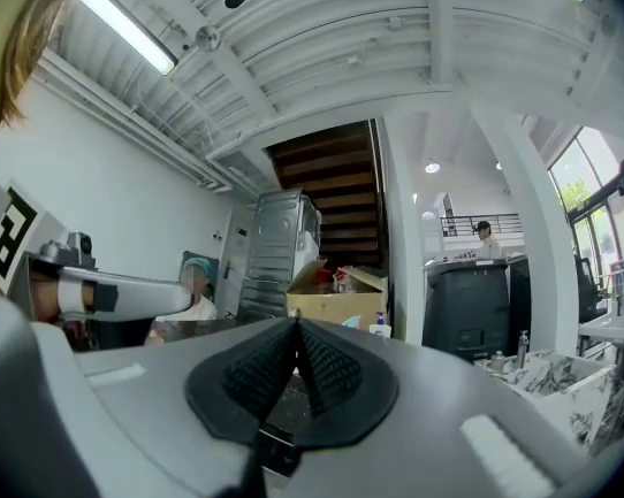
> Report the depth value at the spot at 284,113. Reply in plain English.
Looks like 1.5 m.
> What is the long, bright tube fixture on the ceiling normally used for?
Lighting the room
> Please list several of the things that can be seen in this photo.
Gripper, cardboard box, staircase, pump bottle, ceiling light, windows
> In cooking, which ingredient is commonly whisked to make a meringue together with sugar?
Egg whites
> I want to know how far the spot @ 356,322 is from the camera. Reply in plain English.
Approximately 0.6 m.
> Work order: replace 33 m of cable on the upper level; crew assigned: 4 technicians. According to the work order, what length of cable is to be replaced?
33 m
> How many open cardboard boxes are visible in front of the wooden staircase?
One
